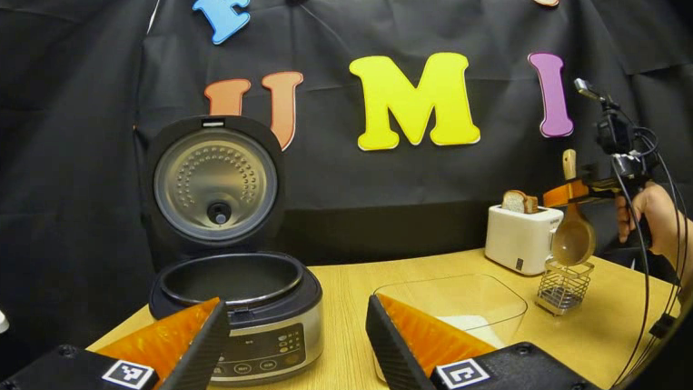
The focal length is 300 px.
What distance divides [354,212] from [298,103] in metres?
0.375

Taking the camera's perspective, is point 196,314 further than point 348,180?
No

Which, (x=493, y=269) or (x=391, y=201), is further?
(x=391, y=201)

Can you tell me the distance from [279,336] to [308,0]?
3.210 feet

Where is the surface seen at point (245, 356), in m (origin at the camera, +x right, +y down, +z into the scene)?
(-0.097, 0.196, 0.245)

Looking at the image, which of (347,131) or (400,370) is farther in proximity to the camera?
(347,131)

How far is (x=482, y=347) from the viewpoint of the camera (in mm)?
91

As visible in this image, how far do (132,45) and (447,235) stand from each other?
1.274 metres

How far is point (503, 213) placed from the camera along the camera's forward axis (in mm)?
634

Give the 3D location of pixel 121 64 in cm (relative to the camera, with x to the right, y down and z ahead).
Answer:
(-75.2, -50.8, 66.0)

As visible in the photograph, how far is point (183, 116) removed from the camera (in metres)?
0.756

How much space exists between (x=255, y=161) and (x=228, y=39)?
661 mm

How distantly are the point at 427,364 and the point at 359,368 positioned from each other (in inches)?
12.38

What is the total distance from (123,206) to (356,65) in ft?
2.818

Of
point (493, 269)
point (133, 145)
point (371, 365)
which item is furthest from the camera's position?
point (133, 145)

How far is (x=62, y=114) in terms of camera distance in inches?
19.88

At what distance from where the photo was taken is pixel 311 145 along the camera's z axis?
758mm

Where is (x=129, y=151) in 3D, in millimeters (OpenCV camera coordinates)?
(-693, -154, 726)

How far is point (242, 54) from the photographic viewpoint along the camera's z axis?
76.0 cm

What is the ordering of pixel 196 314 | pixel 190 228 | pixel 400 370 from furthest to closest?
pixel 190 228
pixel 196 314
pixel 400 370

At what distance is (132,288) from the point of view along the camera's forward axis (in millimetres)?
706

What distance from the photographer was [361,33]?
70.4 centimetres

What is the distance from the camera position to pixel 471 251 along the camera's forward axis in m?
0.778
